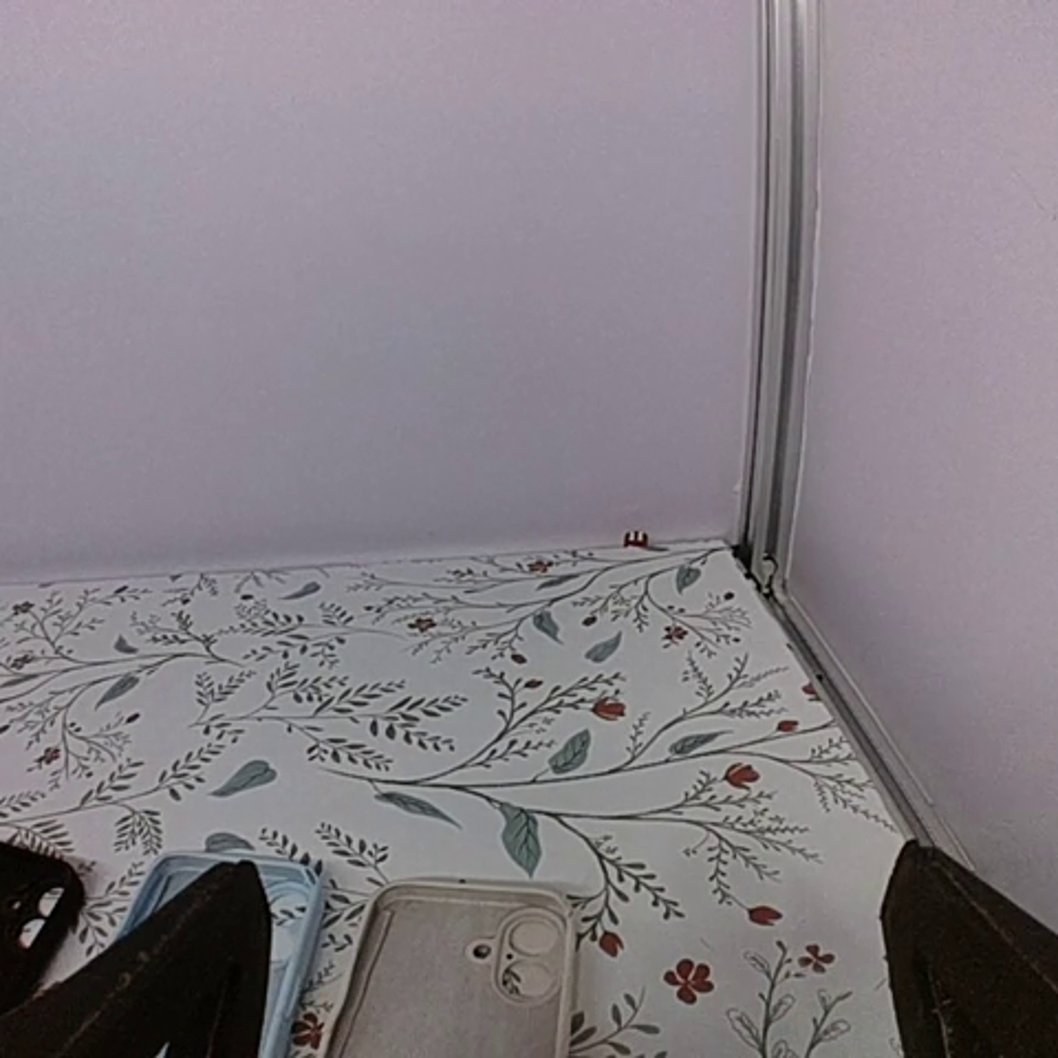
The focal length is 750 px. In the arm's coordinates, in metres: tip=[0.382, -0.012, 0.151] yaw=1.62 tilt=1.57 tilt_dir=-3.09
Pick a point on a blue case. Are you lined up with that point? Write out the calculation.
Blue case: at (289, 882)
Where the gripper would land if lowered vertically: below the picture
Offset right in the picture ≈ -0.110 m
Offset up in the picture ≈ 0.109 m
Picture right, in the arm's axes = (cos(yaw), sin(yaw)) = (cos(1.62), sin(1.62)) = (-0.049, 0.999)
Picture up, in the arm's axes = (-sin(yaw), cos(yaw)) = (-0.999, -0.049)
Move = offset right × picture right + offset up × picture up = -0.110 × (-0.049, 0.999) + 0.109 × (-0.999, -0.049) = (-0.104, -0.115) m
New position = tip + move = (0.382, -0.012) + (-0.104, -0.115) = (0.278, -0.127) m
Distance to move = √((-0.104)² + (-0.115)²) = 0.155 m
Lined up (within 0.02 m)? 0.155 ≥ 0.02, so no
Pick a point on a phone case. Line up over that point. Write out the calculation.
Phone case: at (466, 964)
Where the gripper would land if lowered vertically: below the picture
Offset right in the picture ≈ -0.039 m
Offset up in the picture ≈ 0.078 m
Picture right, in the arm's axes = (cos(yaw), sin(yaw)) = (cos(1.62), sin(1.62)) = (-0.049, 0.999)
Picture up, in the arm's axes = (-sin(yaw), cos(yaw)) = (-0.999, -0.049)
Move = offset right × picture right + offset up × picture up = -0.039 × (-0.049, 0.999) + 0.078 × (-0.999, -0.049) = (-0.076, -0.043) m
New position = tip + move = (0.382, -0.012) + (-0.076, -0.043) = (0.306, -0.055) m
Distance to move = √((-0.076)² + (-0.043)²) = 0.087 m
Already lined up (within 0.02 m)? 0.087 ≥ 0.02, so no
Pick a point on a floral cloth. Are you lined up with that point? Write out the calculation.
Floral cloth: at (585, 721)
Where the gripper would land if lowered vertically: below the picture
Offset right in the picture ≈ 0.004 m
Offset up in the picture ≈ 0.211 m
Picture right, in the arm's axes = (cos(yaw), sin(yaw)) = (cos(1.62), sin(1.62)) = (-0.049, 0.999)
Picture up, in the arm's axes = (-sin(yaw), cos(yaw)) = (-0.999, -0.049)
Move = offset right × picture right + offset up × picture up = 0.004 × (-0.049, 0.999) + 0.211 × (-0.999, -0.049) = (-0.211, -0.006) m
New position = tip + move = (0.382, -0.012) + (-0.211, -0.006) = (0.171, -0.018) m
Distance to move = √((-0.211)² + (-0.006)²) = 0.211 m
Lined up (within 0.02 m)? 0.211 ≥ 0.02, so no
